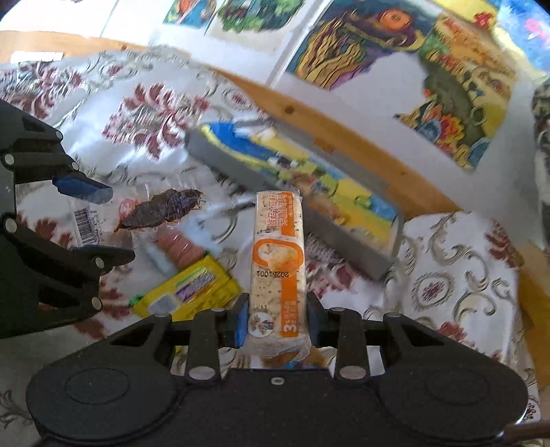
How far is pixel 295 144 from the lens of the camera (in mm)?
548

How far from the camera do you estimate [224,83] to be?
0.46 m

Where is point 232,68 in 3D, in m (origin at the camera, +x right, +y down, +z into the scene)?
(-0.128, -0.470, 0.603)

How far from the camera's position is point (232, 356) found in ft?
0.62

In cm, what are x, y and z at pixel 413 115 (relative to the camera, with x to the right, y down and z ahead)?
(31.7, -28.4, 49.8)

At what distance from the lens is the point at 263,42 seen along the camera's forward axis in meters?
0.55

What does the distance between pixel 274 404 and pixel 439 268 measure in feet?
1.21

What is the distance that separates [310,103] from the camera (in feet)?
1.88

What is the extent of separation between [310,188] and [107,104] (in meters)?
0.35

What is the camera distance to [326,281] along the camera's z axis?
11.13 inches

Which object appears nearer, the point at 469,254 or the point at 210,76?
the point at 469,254

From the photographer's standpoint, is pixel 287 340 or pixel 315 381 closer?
pixel 315 381

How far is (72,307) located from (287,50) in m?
0.70

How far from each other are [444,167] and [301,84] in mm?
406

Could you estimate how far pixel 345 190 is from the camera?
0.50 metres

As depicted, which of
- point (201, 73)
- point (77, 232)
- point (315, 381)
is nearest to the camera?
point (315, 381)

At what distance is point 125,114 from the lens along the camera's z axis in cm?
32.5

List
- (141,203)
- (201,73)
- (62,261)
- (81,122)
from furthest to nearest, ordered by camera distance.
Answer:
1. (201,73)
2. (81,122)
3. (141,203)
4. (62,261)

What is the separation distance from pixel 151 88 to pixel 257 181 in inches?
11.05

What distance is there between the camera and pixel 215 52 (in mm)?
601

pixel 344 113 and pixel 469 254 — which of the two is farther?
pixel 344 113

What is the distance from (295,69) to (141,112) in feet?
1.33

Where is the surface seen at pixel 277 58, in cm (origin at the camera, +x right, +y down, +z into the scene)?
(-0.4, -46.5, 55.8)
